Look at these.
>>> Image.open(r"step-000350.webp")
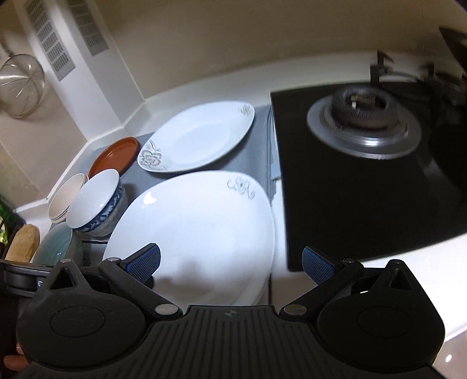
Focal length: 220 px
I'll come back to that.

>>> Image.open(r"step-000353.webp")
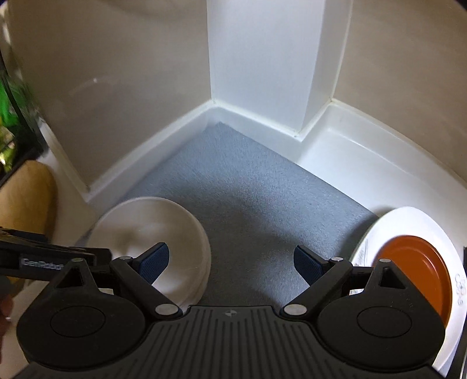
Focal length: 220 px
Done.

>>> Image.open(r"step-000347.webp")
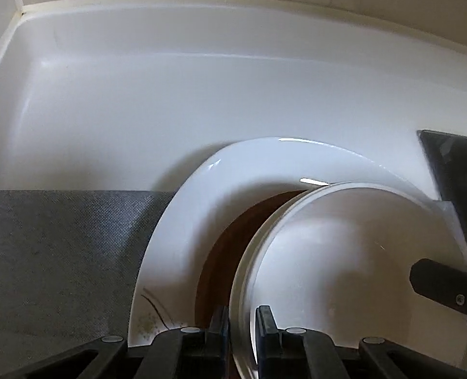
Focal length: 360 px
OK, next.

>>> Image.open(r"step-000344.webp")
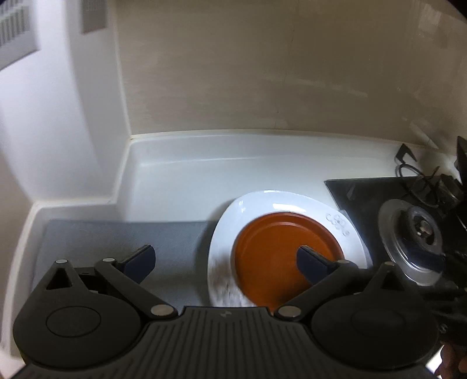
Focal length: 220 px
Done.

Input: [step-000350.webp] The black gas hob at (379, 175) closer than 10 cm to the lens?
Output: No.
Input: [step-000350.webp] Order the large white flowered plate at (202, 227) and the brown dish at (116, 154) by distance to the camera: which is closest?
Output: The large white flowered plate.
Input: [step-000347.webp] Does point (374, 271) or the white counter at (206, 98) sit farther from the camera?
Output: The white counter at (206, 98).
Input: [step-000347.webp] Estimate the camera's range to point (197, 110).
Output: 27.6 cm.
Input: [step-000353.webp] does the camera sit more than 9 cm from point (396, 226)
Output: Yes.
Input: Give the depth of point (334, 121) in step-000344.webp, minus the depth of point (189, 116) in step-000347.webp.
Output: 12.7 cm.
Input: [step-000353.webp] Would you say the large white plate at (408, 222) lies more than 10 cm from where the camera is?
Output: Yes.
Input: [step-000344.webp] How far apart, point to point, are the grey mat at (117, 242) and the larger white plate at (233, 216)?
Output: 16.2 cm.
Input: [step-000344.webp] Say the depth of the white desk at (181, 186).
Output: 35.5 cm.
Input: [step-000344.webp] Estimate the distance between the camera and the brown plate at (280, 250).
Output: 26.6 cm.
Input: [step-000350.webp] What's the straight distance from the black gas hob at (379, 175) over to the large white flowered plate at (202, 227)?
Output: 22.2 cm.
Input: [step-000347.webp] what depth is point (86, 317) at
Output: 18.4 cm.
